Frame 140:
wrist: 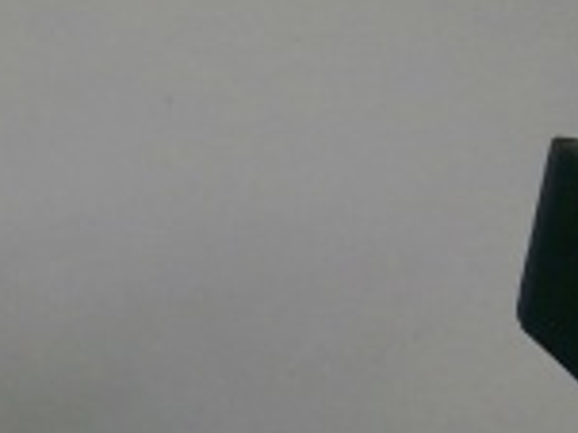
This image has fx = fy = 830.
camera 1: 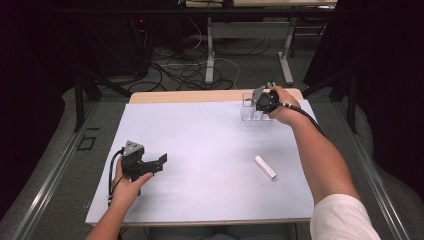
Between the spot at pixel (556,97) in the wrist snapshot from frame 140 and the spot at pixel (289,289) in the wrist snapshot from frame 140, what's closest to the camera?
the spot at pixel (289,289) in the wrist snapshot from frame 140
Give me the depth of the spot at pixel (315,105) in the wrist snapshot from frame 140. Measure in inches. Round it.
9 inches
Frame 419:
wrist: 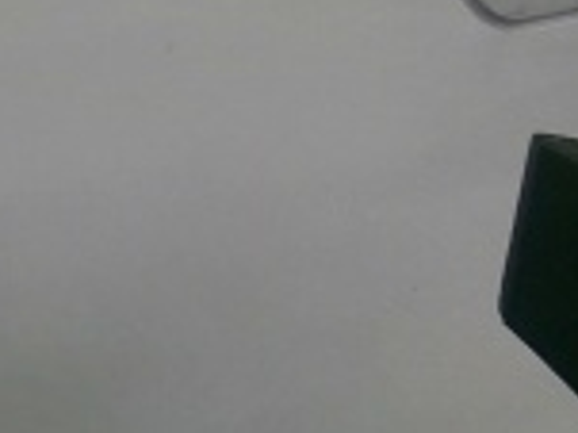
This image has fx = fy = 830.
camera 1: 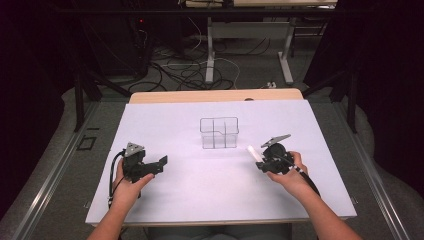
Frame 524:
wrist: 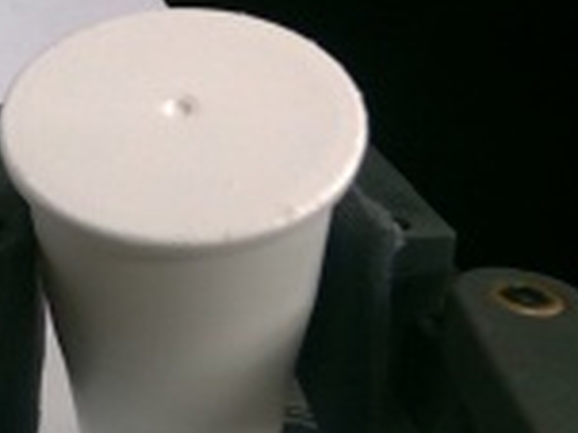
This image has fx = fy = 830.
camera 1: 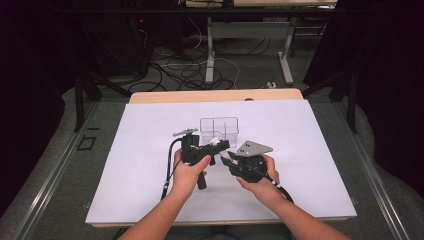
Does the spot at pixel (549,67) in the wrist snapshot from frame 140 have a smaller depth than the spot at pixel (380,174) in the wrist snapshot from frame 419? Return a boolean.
false
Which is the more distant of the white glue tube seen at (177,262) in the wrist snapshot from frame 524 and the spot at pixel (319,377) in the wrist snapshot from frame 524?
the spot at pixel (319,377) in the wrist snapshot from frame 524
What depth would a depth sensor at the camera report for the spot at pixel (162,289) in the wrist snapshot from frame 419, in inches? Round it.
6 inches
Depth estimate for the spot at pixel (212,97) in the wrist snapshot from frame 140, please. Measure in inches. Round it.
8 inches
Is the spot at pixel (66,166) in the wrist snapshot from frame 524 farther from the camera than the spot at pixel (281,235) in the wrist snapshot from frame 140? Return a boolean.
false
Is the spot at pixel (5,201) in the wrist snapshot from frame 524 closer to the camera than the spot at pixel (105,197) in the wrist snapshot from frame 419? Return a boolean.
true
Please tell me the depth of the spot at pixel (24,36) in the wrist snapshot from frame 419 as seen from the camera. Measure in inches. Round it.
7 inches
